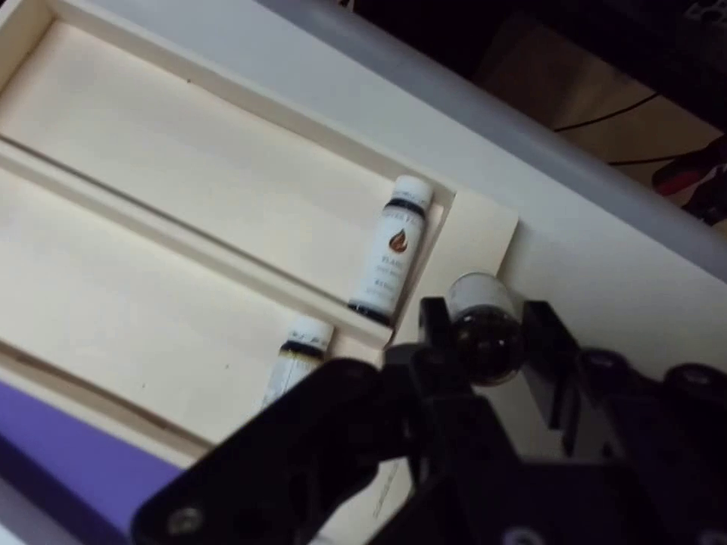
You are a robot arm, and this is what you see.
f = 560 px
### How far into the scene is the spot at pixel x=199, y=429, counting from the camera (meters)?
approximately 0.283 meters

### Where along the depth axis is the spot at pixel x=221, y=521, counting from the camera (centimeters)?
approximately 8.1 centimeters

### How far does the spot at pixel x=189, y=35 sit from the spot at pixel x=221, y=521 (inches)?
approximately 12.5 inches

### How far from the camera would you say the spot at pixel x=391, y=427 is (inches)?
approximately 4.7 inches

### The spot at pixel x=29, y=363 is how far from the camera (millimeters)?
approximately 283 millimeters

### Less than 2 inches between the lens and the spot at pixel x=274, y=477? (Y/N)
N

